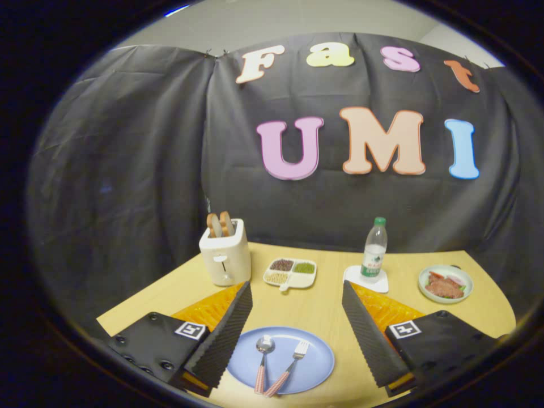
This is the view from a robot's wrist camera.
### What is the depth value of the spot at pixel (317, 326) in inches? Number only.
12.5

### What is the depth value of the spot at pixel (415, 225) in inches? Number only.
22.3

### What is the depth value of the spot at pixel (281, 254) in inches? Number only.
27.0

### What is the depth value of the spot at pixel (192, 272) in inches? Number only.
22.3

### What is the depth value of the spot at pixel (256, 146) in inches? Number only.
31.3

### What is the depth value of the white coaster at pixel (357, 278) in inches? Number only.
18.6

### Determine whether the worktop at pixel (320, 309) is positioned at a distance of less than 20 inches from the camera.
Yes.

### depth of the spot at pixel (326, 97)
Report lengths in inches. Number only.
24.6

